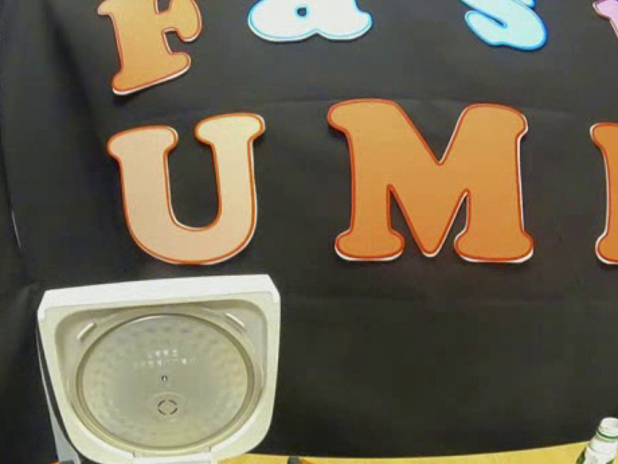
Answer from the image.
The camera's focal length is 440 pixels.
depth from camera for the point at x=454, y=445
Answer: 68 cm
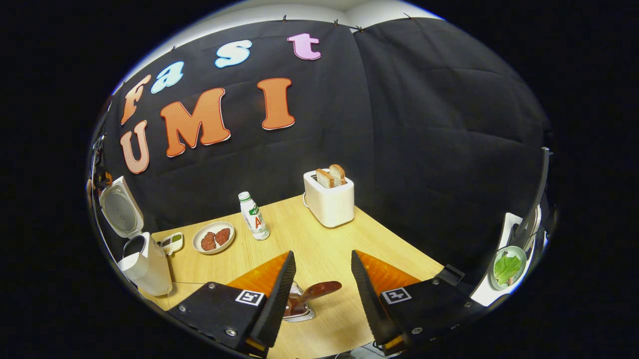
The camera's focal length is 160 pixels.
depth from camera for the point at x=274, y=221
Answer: 61 cm
